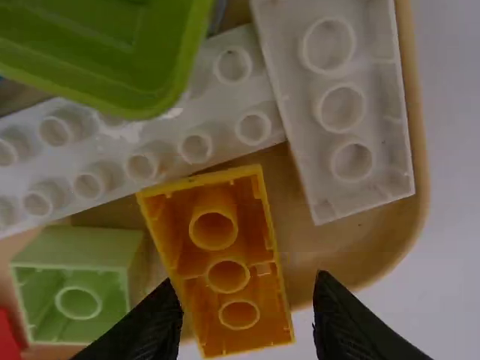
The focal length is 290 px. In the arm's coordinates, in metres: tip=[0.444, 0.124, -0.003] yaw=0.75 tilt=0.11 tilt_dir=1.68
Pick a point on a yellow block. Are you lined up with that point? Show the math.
Yellow block: pixel (259, 292)
Going straight down, the gripper lands at: (248, 289)
Gap right in the picture ~ 0.004 m
Gap up in the picture ~ -0.001 m
Picture right, in the arm's axes = (cos(yaw), sin(yaw)) = (cos(0.75), sin(0.75)) = (0.732, 0.682)
Picture up, in the arm's axes = (-sin(yaw), cos(yaw)) = (-0.682, 0.732)
Move = gap right * picture right + gap up * picture up = 0.004 * (0.732, 0.682) + (-0.001) * (-0.682, 0.732) = (0.004, 0.002) m
New position = tip + move = (0.444, 0.124) + (0.004, 0.002) = (0.448, 0.126) m
Length of the move = sqrt(0.004**2 + 0.002**2) = 0.004 m
Lined up (within 0.02 m)? 0.004 < 0.02, so yes
